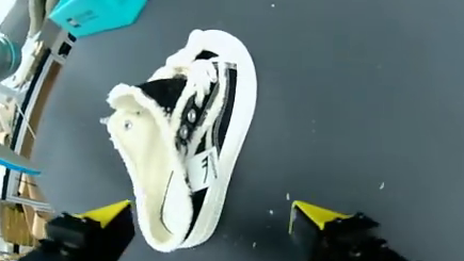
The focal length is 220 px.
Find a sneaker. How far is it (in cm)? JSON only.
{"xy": [178, 126], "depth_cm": 16.6}
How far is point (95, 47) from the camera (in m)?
0.548
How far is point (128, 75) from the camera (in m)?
0.402
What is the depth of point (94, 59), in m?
0.519
